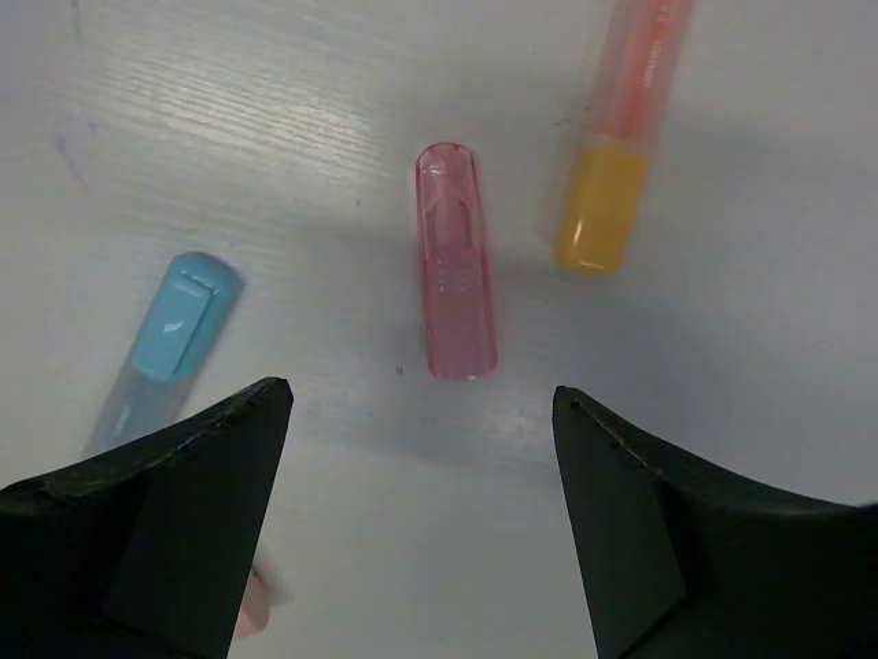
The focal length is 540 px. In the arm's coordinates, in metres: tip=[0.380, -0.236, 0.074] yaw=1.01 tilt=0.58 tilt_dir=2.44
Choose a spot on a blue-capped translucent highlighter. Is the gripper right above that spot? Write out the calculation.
Blue-capped translucent highlighter: pixel (199, 288)
Going straight down, the gripper lands at: (409, 328)
Offset right in the image ≈ -0.072 m
Offset up in the image ≈ 0.019 m
Image right, in the arm's axes = (cos(yaw), sin(yaw)) = (cos(1.01), sin(1.01)) = (0.532, 0.847)
Image up, in the arm's axes = (-sin(yaw), cos(yaw)) = (-0.847, 0.532)
Move = offset right × image right + offset up × image up = -0.072 × (0.532, 0.847) + 0.019 × (-0.847, 0.532) = (-0.054, -0.051) m
Goal = tip + move = (0.380, -0.236) + (-0.054, -0.051) = (0.326, -0.287) m
Length of the move = √((-0.054)² + (-0.051)²) = 0.074 m
Lined up (within 0.02 m)? 0.074 ≥ 0.02, so no
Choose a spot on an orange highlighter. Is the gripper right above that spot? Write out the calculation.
Orange highlighter: pixel (648, 28)
Going straight down, the gripper lands at: (409, 328)
Offset right in the image ≈ 0.076 m
Offset up in the image ≈ 0.103 m
Image right, in the arm's axes = (cos(yaw), sin(yaw)) = (cos(1.01), sin(1.01)) = (0.532, 0.847)
Image up, in the arm's axes = (-sin(yaw), cos(yaw)) = (-0.847, 0.532)
Move = offset right × image right + offset up × image up = 0.076 × (0.532, 0.847) + 0.103 × (-0.847, 0.532) = (-0.047, 0.119) m
Goal = tip + move = (0.380, -0.236) + (-0.047, 0.119) = (0.333, -0.117) m
Length of the move = √((-0.047)² + 0.119²) = 0.128 m
Lined up (within 0.02 m)? 0.128 ≥ 0.02, so no
